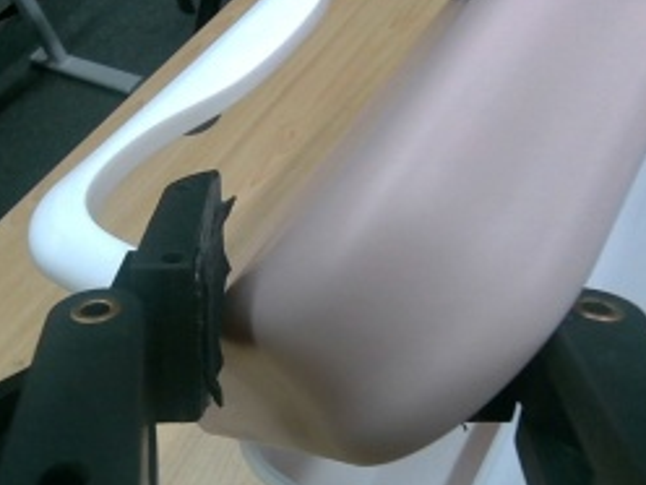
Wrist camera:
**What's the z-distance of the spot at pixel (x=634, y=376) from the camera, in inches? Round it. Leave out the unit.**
3

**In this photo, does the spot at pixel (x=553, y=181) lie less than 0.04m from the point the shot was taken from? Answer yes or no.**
no

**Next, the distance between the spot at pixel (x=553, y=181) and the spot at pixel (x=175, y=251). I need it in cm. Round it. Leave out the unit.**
5

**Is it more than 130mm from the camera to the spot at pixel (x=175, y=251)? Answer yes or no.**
no

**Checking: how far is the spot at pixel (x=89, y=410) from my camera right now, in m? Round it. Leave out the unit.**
0.06

